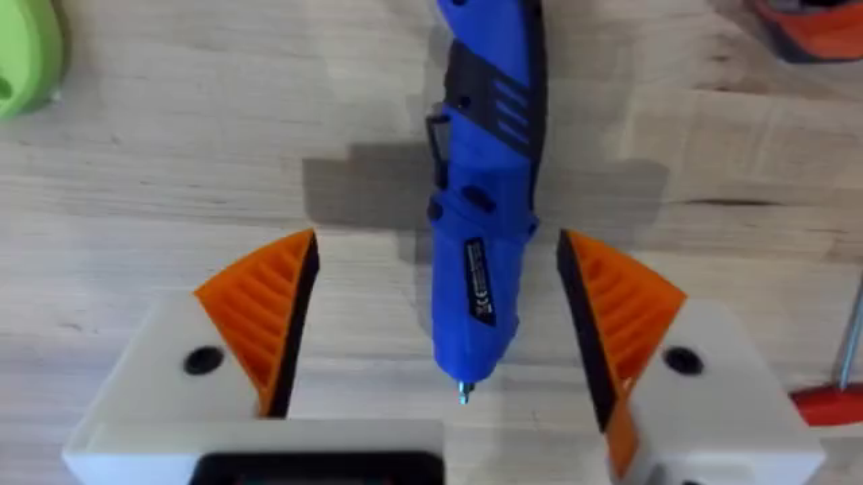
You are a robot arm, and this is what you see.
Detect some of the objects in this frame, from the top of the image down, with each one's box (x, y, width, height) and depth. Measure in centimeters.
blue electric screwdriver: [426, 0, 121, 404], 21.3 cm
green plastic object: [0, 0, 63, 119], 20.9 cm
orange and black tool: [792, 282, 71, 145], 32.4 cm

